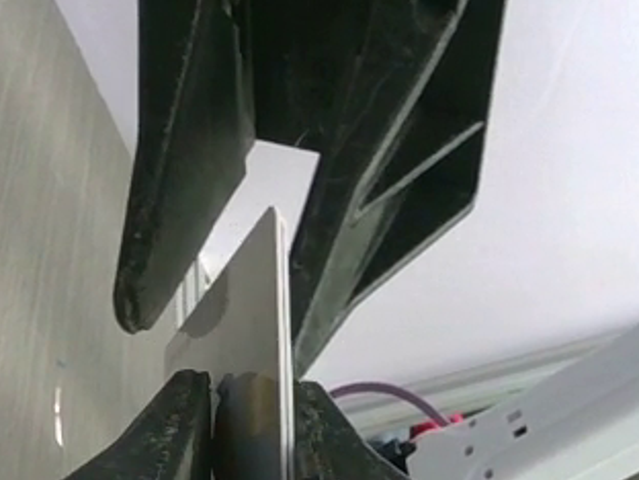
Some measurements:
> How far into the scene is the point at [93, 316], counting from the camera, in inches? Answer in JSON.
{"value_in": 17.9}
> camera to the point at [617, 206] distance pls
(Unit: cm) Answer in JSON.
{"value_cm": 75.3}
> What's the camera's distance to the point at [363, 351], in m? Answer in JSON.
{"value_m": 0.840}
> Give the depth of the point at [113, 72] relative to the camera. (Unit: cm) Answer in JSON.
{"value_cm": 60.3}
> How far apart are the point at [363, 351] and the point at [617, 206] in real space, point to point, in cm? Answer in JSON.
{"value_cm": 26.0}
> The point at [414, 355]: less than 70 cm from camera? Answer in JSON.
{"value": false}
